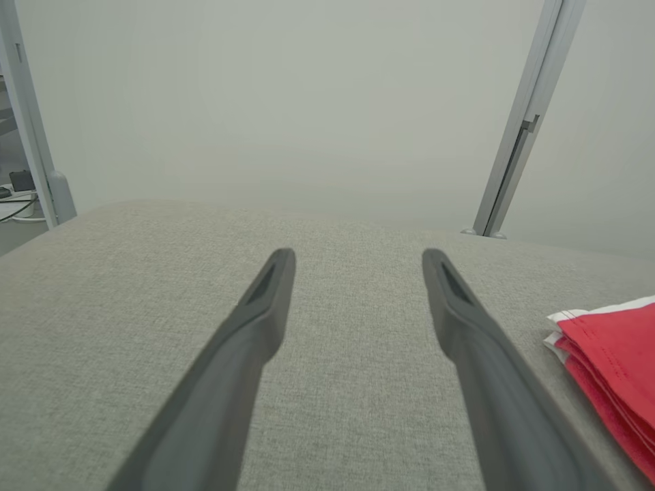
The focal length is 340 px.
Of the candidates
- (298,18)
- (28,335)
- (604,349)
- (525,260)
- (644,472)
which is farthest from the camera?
(298,18)

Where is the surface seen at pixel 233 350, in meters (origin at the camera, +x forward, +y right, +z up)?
(0.073, -0.019, -0.022)

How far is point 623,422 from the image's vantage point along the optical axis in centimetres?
17.6

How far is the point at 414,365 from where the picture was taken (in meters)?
0.235

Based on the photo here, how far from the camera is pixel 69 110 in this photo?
2.469 ft

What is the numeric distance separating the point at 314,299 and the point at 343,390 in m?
0.091

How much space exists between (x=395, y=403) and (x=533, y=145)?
631 millimetres

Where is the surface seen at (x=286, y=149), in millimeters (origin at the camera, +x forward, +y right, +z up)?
(713, -85, 204)

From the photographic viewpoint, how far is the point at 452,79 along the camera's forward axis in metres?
0.590

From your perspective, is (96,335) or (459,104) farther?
(459,104)

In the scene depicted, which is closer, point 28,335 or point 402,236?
point 28,335

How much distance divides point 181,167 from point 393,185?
1.542 feet

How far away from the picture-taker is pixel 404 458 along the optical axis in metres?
0.185

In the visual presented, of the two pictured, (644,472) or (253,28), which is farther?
(253,28)

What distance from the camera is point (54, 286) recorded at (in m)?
0.302

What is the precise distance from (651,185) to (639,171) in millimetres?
45

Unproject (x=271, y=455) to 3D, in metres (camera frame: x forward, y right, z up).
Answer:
(0.187, -0.030, -0.114)

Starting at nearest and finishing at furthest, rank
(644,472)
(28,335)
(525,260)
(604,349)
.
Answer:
(644,472) < (604,349) < (28,335) < (525,260)

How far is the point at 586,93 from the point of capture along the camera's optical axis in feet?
1.833

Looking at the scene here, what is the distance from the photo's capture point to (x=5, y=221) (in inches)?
44.63

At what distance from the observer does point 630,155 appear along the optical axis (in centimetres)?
59.5

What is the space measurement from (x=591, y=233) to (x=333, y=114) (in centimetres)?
63.4

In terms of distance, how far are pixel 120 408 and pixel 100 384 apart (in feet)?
0.079
